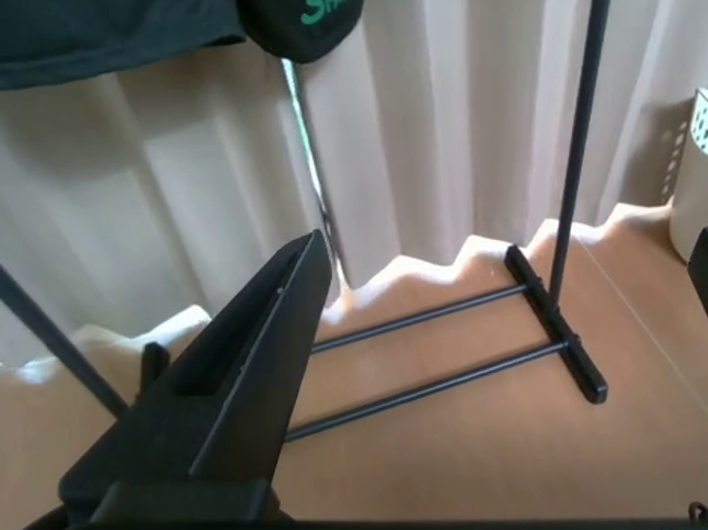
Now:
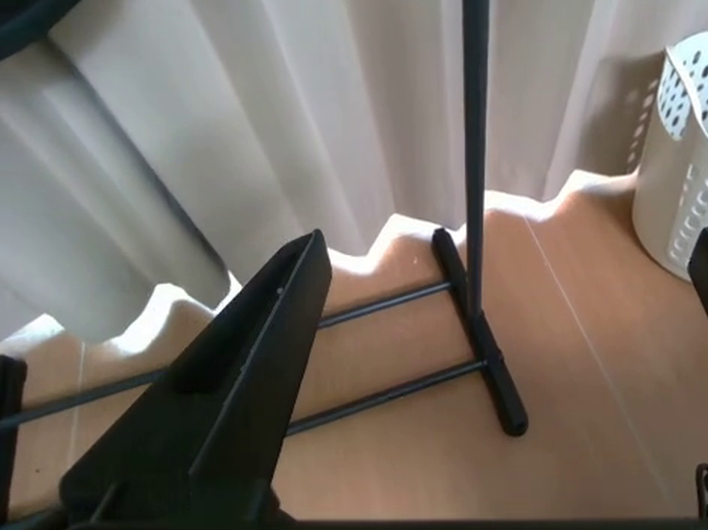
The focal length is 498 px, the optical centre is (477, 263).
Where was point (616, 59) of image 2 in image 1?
[655, 105]
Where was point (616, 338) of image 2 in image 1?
[670, 328]
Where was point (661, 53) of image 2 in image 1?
[691, 97]
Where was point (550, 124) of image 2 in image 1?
[605, 155]
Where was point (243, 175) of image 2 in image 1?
[372, 188]
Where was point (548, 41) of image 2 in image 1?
[607, 88]
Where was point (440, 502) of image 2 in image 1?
[538, 454]
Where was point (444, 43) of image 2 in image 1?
[539, 83]
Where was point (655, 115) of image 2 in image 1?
[690, 144]
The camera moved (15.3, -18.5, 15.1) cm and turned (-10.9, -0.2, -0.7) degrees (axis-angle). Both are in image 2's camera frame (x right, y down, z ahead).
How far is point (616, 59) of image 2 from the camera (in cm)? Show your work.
In image 1: (655, 105)
Lens distortion: small
With the camera's turn undone = (655, 105) rotated by (10.9, 0.2, 0.7) degrees = (675, -5)
Parallax in y = -5 - 59 = -64 px
Pixels from centre = -5 - 263 = -268 px
Depth = (focal length × move down - pixels from centre × move ahead) / parallax = (498 × (-18.5) - (-268) × 15.1) / (-64) = (-9213 - (-4046.8)) / (-64) = -5166.2 / (-64) = 80.7 cm
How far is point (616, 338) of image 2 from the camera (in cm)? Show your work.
In image 1: (670, 328)
Lens distortion: small
With the camera's turn undone = (670, 328) rotated by (10.9, 0.2, 0.7) degrees = (670, 235)
Parallax in y = 235 - 338 = -103 px
Pixels from centre = 235 - 263 = -28 px
Depth = (focal length × move down - pixels from centre × move ahead) / parallax = (498 × (-18.5) - (-28) × 15.1) / (-103) = (-9213 - (-422.8)) / (-103) = -8790.2 / (-103) = 85.3 cm
